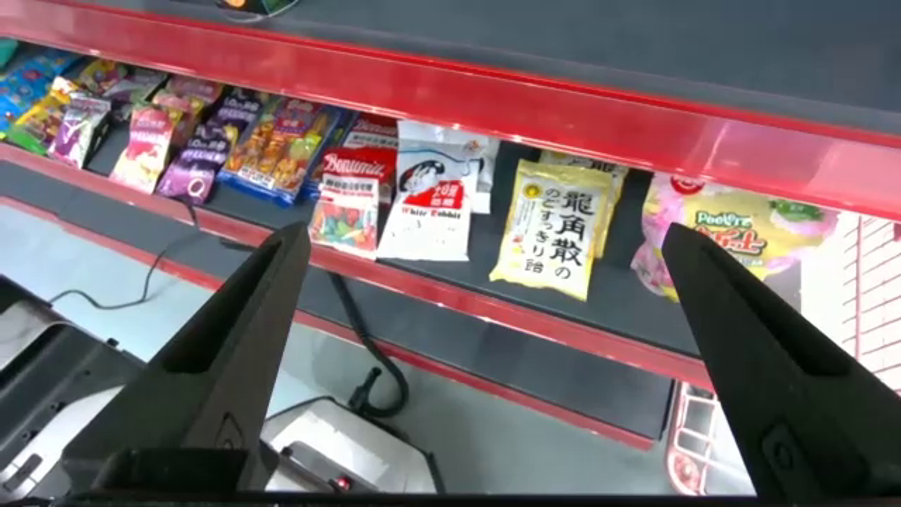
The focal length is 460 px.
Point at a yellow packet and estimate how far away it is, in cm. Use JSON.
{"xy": [561, 209], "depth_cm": 64.2}
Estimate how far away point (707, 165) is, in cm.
23.5
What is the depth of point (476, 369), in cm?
101.6
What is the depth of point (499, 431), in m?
1.061
